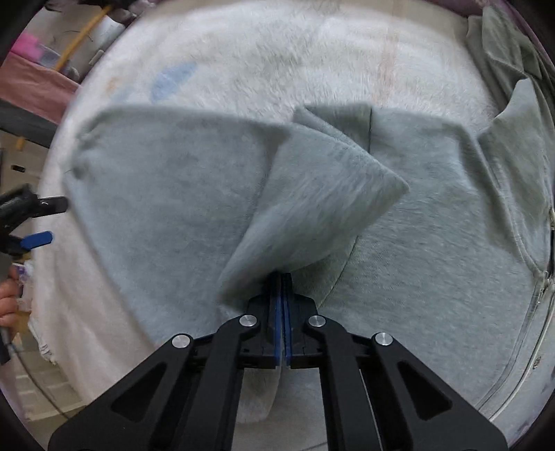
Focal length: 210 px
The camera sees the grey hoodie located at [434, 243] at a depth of 0.12 m.
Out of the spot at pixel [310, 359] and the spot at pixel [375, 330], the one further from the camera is the spot at pixel [375, 330].
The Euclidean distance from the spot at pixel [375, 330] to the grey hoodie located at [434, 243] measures 0.07 m.
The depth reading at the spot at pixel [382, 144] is 0.14 m.
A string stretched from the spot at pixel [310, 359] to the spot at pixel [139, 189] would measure 0.20 m.
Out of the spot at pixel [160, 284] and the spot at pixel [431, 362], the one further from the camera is the spot at pixel [160, 284].
